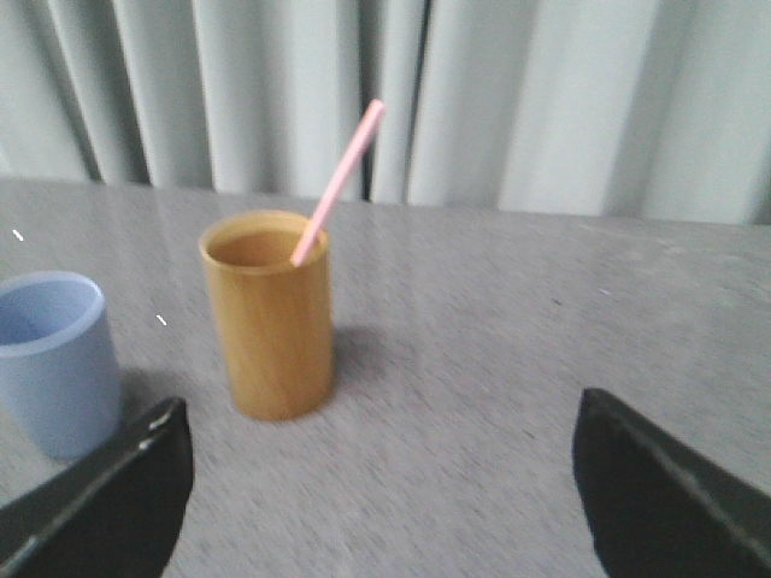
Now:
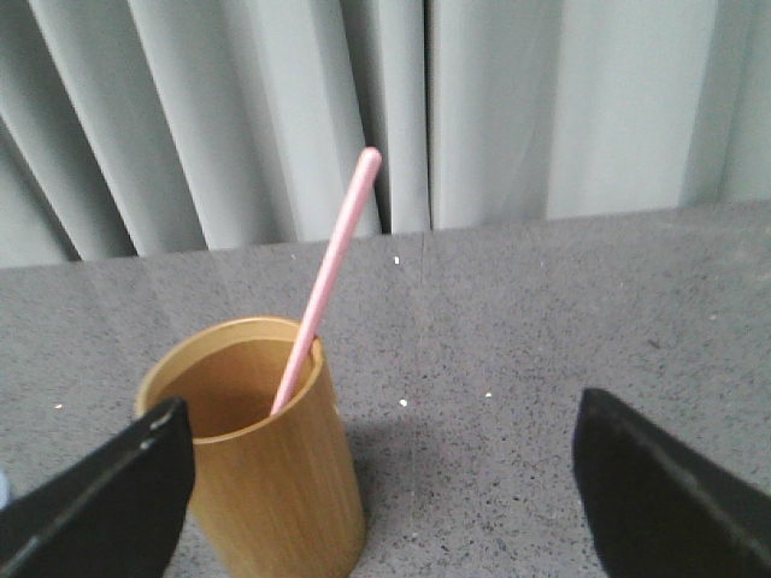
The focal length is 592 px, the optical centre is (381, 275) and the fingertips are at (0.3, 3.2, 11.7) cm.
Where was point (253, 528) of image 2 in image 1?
[265, 345]
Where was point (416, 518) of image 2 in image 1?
[368, 382]
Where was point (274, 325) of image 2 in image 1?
[290, 219]
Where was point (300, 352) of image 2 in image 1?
[312, 235]
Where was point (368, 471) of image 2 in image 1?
[336, 352]
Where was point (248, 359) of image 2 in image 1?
[268, 243]
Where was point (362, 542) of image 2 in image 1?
[328, 388]
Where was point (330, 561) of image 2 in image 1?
[308, 389]
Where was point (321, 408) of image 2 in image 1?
[321, 278]
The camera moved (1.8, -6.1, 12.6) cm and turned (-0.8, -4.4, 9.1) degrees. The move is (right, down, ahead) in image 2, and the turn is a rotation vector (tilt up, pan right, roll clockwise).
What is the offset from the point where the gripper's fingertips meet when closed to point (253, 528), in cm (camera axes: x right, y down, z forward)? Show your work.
Same point in image 1: (265, 345)
Lens distortion: small
Without the rotation = (265, 345) rotated by (0.8, 4.4, -9.1) degrees = (323, 350)
Disparity in y = 350 - 528 = -178 px
Pixels from centre = 350 - 275 = 75 px
Depth = (focal length · move down - pixels from centre · move ahead) / disparity = (592 · (-6.1) - 75 · 12.6) / (-178) = (-3611.2 - 945) / (-178) = -4556.2 / (-178) = 25.6 cm
Right of the camera = (x - centre x) · depth / focal length = (253 - 381) · 25.6 / 592 = -5.5 cm
Down from the camera = (y - centre y) · depth / focal length = (528 - 275) · 25.6 / 592 = 10.9 cm
From the fingertips = (right, down, depth) - fingertips = (-5.5, 10.9, 25.6) - (0.3, 3.2, 11.7) = (-5.8, 7.7, 13.9) cm
Between the fingers? no
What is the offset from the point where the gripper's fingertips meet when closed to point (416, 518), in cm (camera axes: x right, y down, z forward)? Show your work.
Same point in image 1: (368, 382)
Lens distortion: small
Without the rotation = (368, 382) rotated by (0.8, 4.4, -9.1) degrees = (430, 371)
Disparity in y = 371 - 518 = -147 px
Pixels from centre = 371 - 275 = 96 px
Depth = (focal length · move down - pixels from centre · move ahead) / disparity = (592 · (-6.1) - 96 · 12.6) / (-147) = (-3611.2 - 1209.6) / (-147) = -4820.8 / (-147) = 32.8 cm
Right of the camera = (x - centre x) · depth / focal length = (416 - 381) · 32.8 / 592 = 1.9 cm
Down from the camera = (y - centre y) · depth / focal length = (518 - 275) · 32.8 / 592 = 13.5 cm
From the fingertips = (right, down, depth) - fingertips = (1.9, 13.5, 32.8) - (0.3, 3.2, 11.7) = (1.6, 10.3, 21.1) cm
Between the fingers? no
